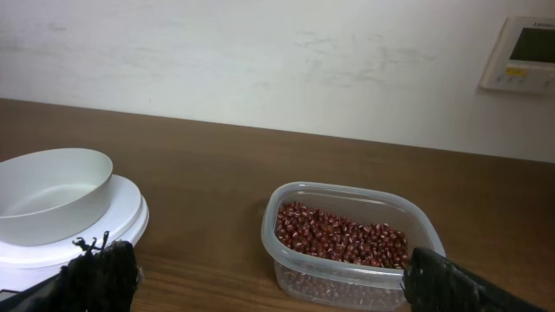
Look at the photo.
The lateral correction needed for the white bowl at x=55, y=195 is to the left.
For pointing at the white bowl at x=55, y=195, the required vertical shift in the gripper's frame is down.
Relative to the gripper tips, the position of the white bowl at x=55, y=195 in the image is higher.
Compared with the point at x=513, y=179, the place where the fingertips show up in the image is lower.
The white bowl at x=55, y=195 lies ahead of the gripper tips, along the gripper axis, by 0.196m.
